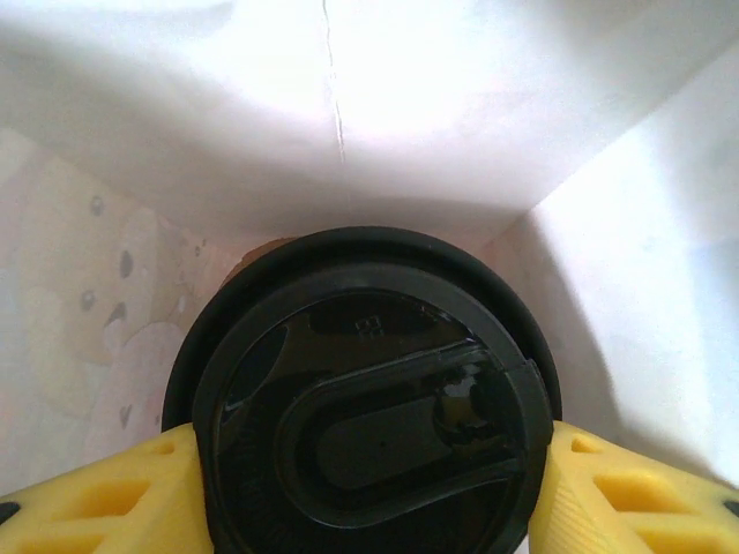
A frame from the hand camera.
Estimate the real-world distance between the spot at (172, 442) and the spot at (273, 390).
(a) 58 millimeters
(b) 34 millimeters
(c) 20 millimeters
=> (c) 20 millimeters
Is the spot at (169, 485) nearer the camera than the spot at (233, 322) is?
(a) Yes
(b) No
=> (a) Yes
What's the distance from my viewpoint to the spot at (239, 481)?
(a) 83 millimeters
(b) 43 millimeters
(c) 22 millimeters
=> (a) 83 millimeters
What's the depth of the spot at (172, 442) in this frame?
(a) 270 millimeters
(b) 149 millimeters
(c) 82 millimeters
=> (c) 82 millimeters
